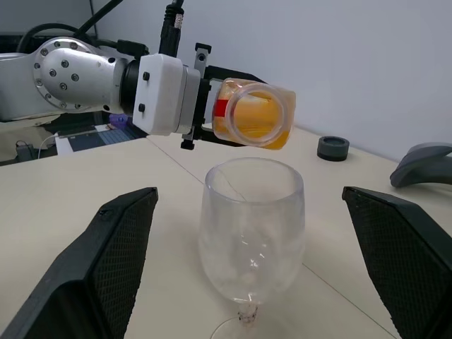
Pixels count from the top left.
object width the bottle ... 2 inches
